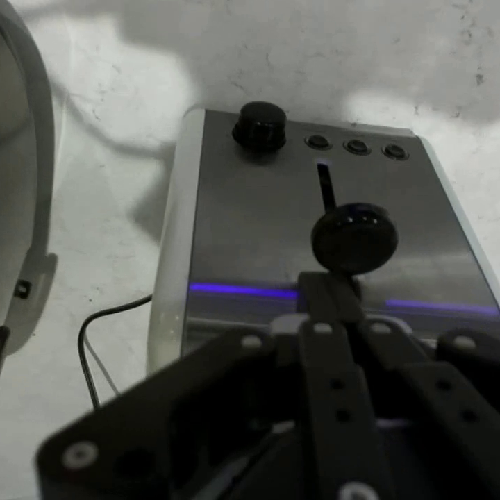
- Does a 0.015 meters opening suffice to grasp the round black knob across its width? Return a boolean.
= False
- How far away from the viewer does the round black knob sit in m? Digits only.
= 0.191
